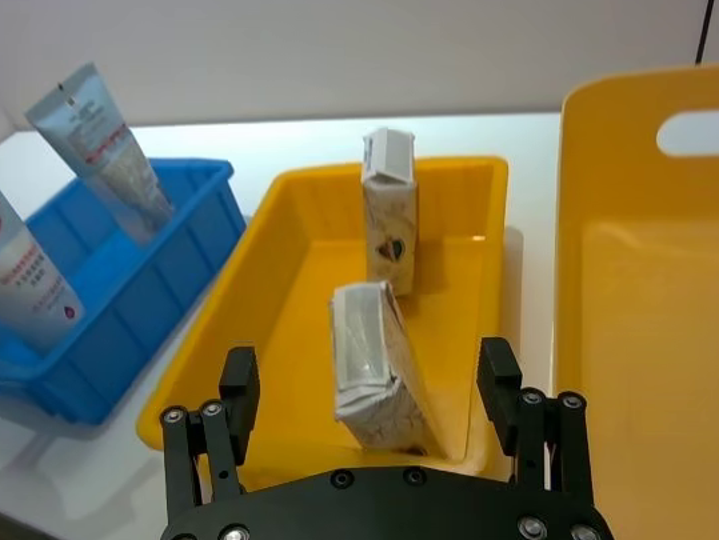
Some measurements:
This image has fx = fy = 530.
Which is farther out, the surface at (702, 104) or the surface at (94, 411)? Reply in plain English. The surface at (94, 411).
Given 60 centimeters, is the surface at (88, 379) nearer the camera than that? yes
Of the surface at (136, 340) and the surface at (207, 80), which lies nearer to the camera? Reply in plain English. The surface at (136, 340) is closer to the camera.
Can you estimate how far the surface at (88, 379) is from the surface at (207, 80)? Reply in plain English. 39.8 centimeters
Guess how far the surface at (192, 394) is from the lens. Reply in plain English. 29.7 centimeters or so.
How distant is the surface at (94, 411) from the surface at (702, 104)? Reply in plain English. My estimate is 42.5 centimeters.
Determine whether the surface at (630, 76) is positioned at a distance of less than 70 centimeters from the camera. yes
